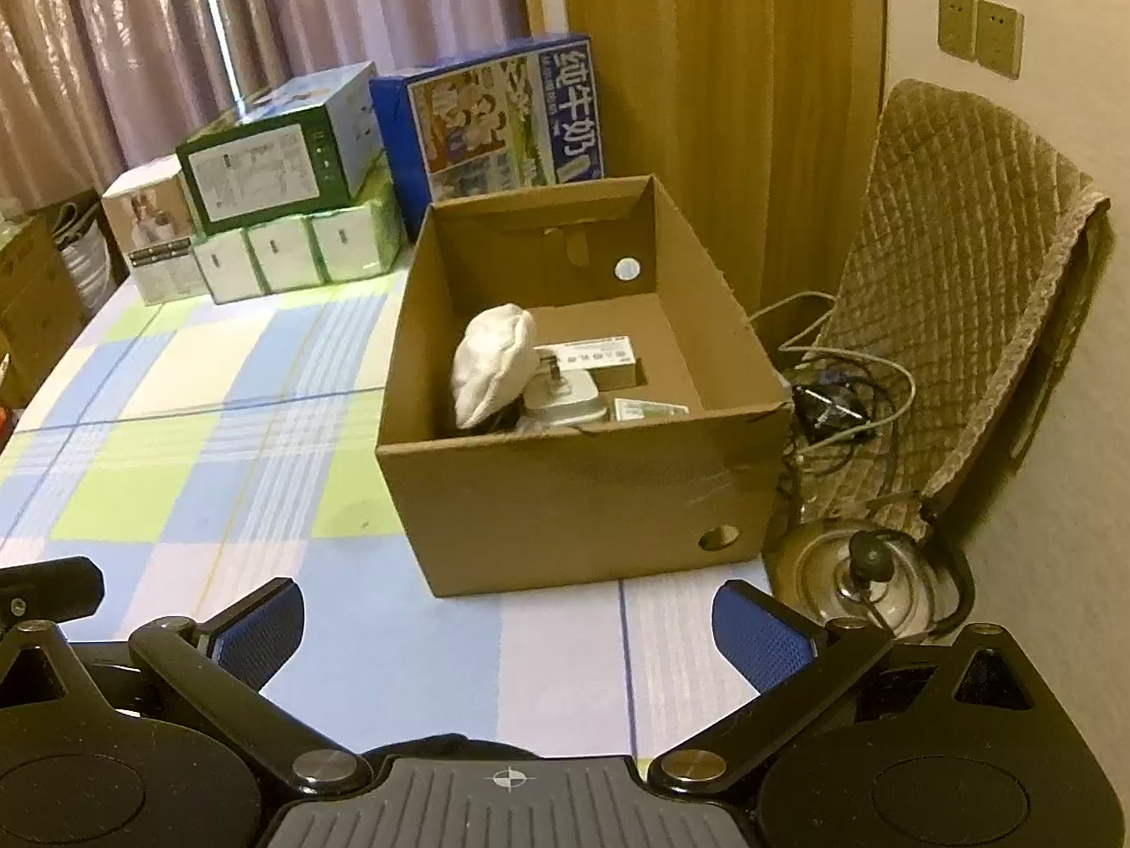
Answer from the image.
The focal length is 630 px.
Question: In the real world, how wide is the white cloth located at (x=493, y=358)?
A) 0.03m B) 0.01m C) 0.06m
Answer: C

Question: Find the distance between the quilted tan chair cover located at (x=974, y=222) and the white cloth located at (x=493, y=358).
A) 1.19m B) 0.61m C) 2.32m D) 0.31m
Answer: B

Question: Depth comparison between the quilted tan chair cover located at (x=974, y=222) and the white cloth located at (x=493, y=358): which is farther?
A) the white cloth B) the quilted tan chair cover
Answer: B

